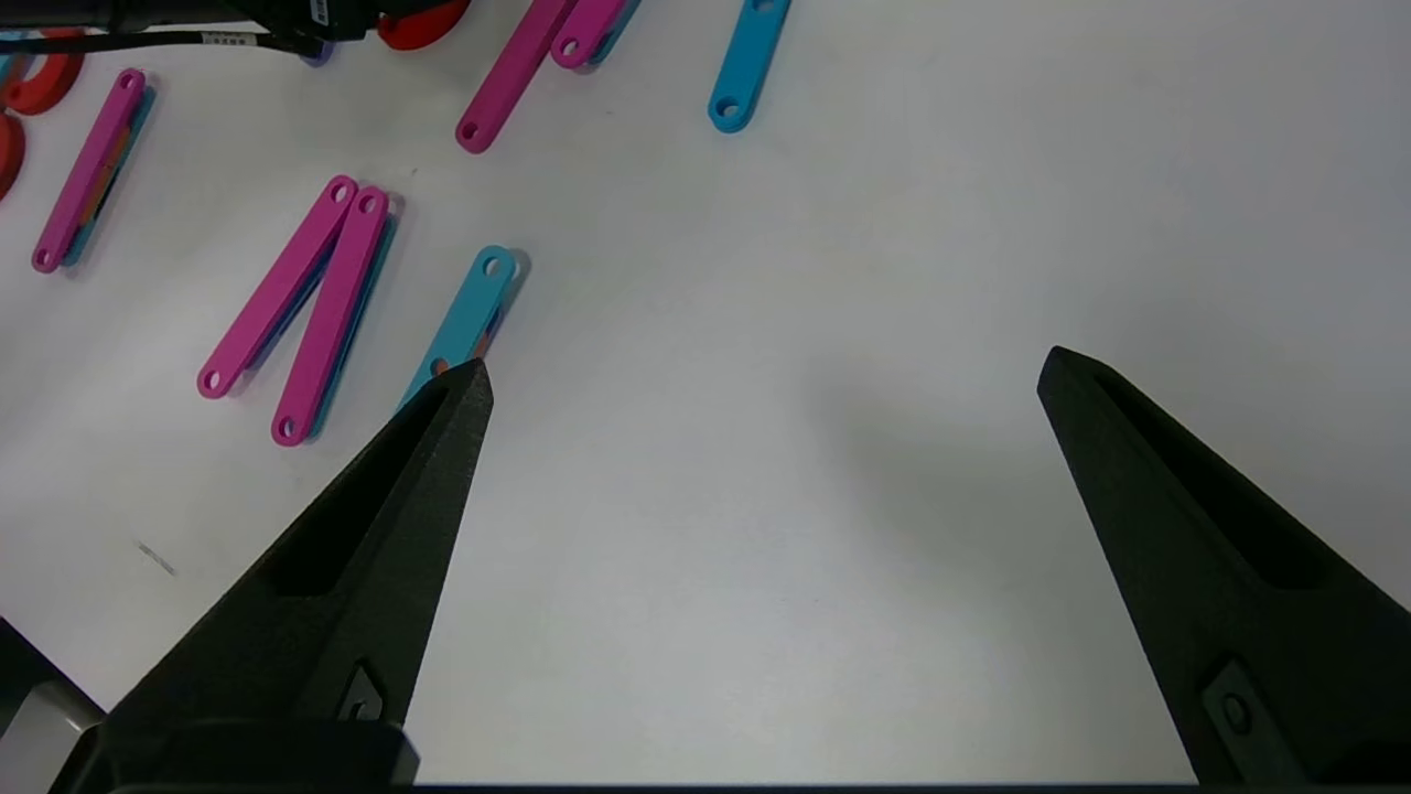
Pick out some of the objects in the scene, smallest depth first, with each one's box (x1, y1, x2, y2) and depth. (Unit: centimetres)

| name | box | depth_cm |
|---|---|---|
| blue plastic strip | [708, 0, 790, 133] | 30.0 |
| blue plastic strip | [399, 246, 516, 409] | 31.3 |
| pink plastic strip | [271, 186, 389, 447] | 33.7 |
| pink plastic strip | [456, 0, 575, 154] | 33.7 |
| pink plastic strip | [197, 175, 357, 399] | 35.1 |
| pink plastic strip | [32, 68, 146, 273] | 41.0 |
| red plastic ring | [3, 29, 84, 116] | 44.8 |

